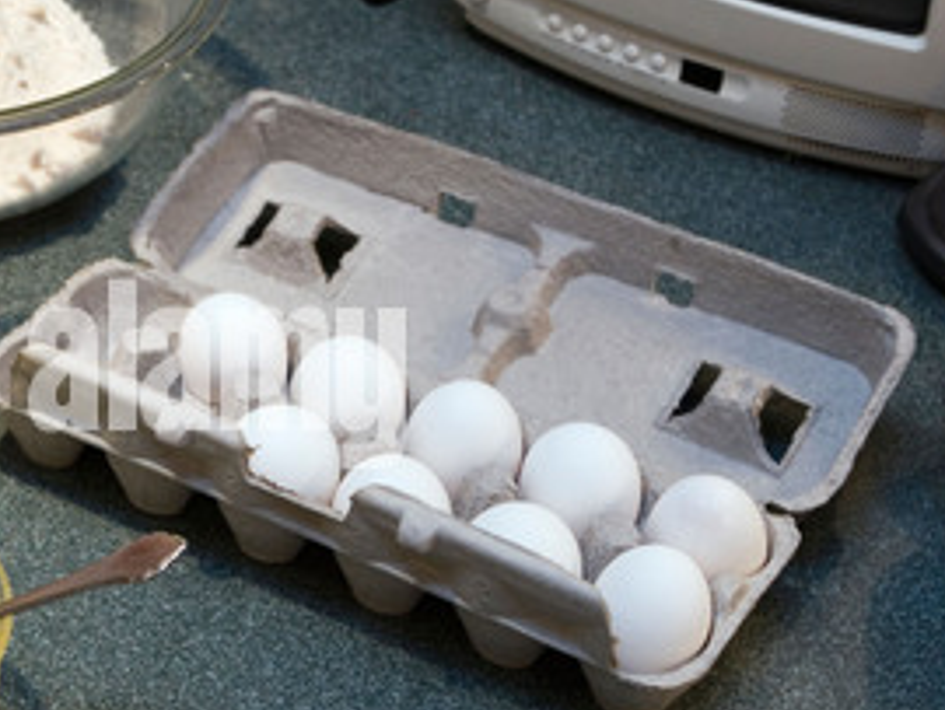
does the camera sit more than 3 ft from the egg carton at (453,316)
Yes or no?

Yes

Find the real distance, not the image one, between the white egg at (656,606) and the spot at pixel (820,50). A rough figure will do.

1 ft

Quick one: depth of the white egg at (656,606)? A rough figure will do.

4 ft

